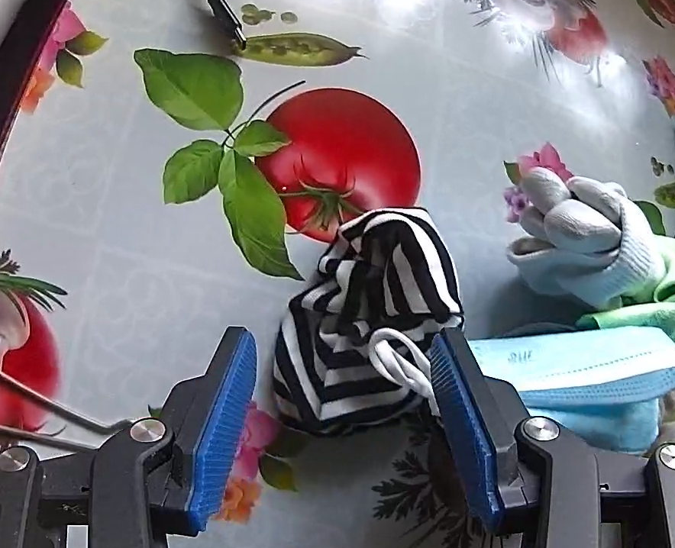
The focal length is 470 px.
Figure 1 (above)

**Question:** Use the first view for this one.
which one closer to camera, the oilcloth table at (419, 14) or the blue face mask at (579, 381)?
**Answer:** blue face mask

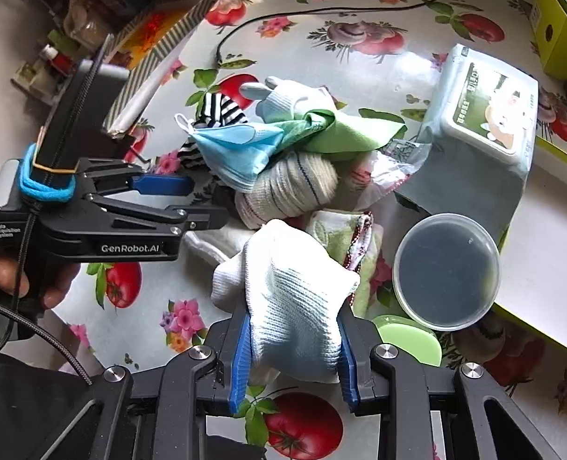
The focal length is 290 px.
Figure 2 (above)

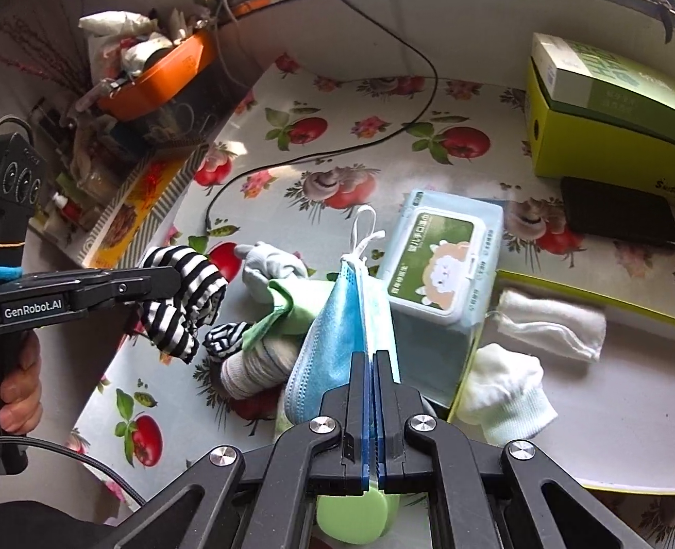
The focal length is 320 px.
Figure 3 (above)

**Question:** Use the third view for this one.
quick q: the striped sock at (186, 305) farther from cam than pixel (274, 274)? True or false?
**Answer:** false

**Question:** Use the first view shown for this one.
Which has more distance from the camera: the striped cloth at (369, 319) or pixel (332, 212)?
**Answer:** pixel (332, 212)

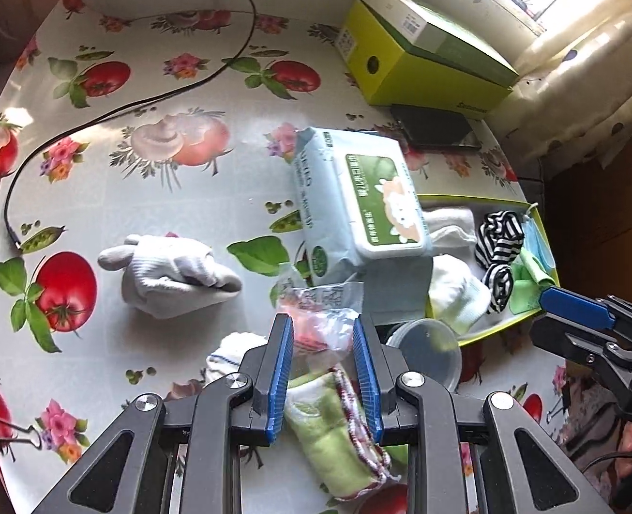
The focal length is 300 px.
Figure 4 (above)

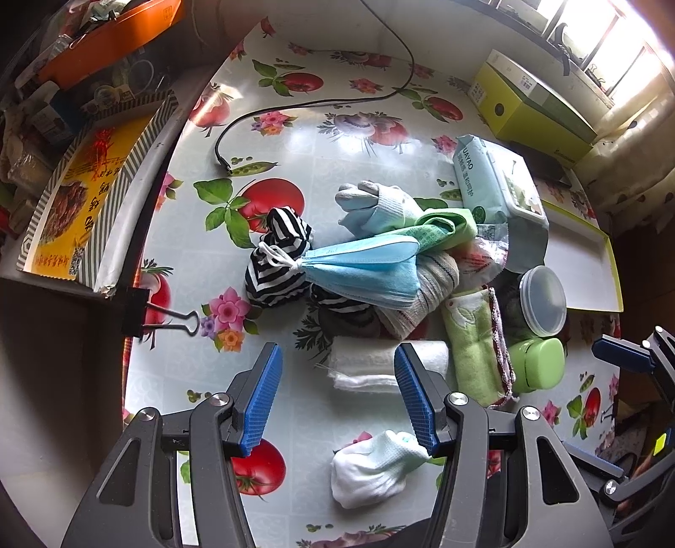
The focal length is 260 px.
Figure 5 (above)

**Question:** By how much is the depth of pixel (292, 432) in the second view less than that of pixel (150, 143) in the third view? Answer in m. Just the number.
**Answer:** 0.419

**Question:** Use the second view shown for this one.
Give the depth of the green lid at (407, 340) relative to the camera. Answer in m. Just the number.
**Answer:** 0.144

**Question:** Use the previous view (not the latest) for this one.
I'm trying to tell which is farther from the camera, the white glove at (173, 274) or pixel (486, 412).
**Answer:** white glove at (173, 274)

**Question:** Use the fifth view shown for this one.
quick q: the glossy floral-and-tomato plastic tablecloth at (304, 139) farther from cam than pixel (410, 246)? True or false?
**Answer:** true

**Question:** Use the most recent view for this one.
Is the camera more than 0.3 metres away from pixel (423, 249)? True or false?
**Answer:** false

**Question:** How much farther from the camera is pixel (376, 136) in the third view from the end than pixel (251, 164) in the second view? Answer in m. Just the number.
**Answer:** 0.211

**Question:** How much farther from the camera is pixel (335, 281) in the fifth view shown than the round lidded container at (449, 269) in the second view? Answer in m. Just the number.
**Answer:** 0.031

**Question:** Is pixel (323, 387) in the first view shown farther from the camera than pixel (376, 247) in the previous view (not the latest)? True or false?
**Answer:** false

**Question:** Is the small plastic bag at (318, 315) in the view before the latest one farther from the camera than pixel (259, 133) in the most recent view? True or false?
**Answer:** false

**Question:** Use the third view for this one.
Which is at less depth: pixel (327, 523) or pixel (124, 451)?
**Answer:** pixel (327, 523)

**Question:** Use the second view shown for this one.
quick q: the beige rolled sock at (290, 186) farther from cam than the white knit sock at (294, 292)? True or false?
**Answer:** true

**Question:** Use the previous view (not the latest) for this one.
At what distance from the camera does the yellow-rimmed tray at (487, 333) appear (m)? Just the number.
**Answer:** 0.264

